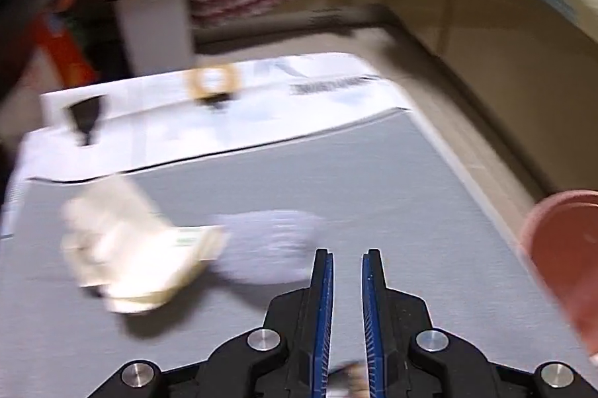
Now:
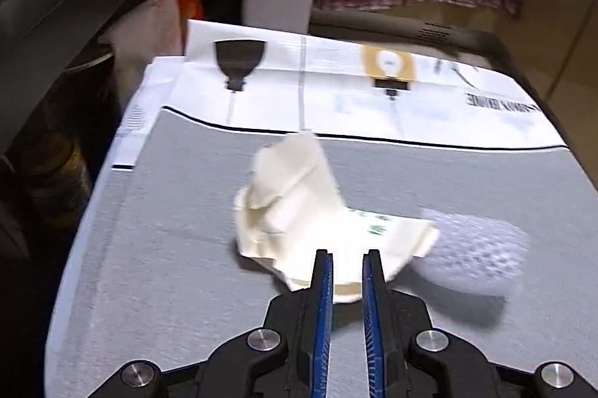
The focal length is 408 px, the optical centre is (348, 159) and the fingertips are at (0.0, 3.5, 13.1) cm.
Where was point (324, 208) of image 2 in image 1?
[145, 233]
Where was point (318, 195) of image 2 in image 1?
[135, 223]
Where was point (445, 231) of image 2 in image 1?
[235, 231]
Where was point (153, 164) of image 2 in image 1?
[23, 228]
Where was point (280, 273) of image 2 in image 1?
[110, 295]
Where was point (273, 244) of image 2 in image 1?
[101, 273]
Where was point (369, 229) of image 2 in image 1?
[177, 243]
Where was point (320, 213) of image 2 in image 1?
[143, 237]
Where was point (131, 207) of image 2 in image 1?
[13, 267]
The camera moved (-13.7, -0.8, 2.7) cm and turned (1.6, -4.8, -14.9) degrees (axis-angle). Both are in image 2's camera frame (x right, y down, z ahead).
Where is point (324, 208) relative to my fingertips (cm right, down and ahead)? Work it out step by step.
Match in image 1: (145, 233)
Lens distortion: too large to triangulate
Estimated depth ≈ 28.7 cm
Right of the camera = (x − centre x) × depth / focal length = (324 − 348) × 28.7 / 408 = -1.7 cm
Down from the camera = (y − centre y) × depth / focal length = (208 − 159) × 28.7 / 408 = 3.4 cm
Offset = (right, down, depth) − fingertips = (-1.7, 3.4, 28.7) − (0.0, 3.5, 13.1) = (-1.7, -0.1, 15.6) cm
Is that point where the fingertips would close? no
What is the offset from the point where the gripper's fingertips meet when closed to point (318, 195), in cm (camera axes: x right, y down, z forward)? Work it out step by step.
Match in image 1: (135, 223)
Lens distortion: too large to triangulate
Estimated depth ≈ 28.5 cm
Right of the camera = (x − centre x) × depth / focal length = (318 − 348) × 28.5 / 408 = -2.1 cm
Down from the camera = (y − centre y) × depth / focal length = (195 − 159) × 28.5 / 408 = 2.5 cm
Offset = (right, down, depth) − fingertips = (-2.1, 2.5, 28.5) − (0.0, 3.5, 13.1) = (-2.1, -1.0, 15.4) cm
Is that point where the fingertips would close? no
